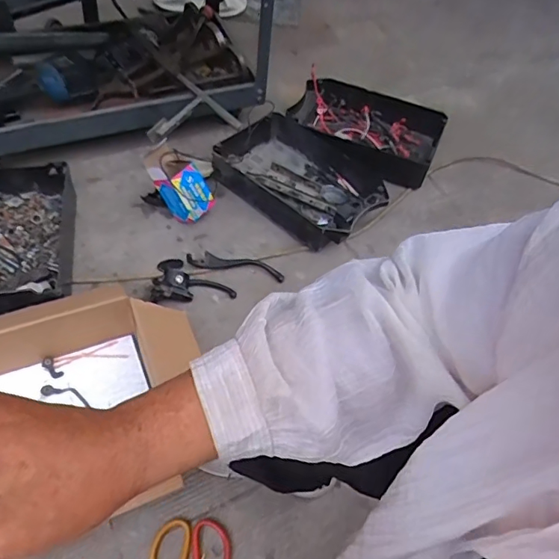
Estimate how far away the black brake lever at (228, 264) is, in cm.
99.5
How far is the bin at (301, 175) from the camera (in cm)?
110.5
